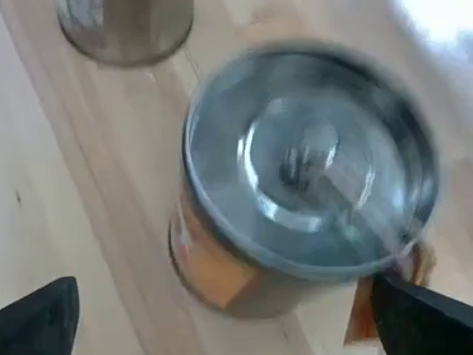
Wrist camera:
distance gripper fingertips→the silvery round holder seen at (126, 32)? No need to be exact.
16 centimeters
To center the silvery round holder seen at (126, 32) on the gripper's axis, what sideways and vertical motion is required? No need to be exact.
5 centimeters to the left, 7 centimeters up
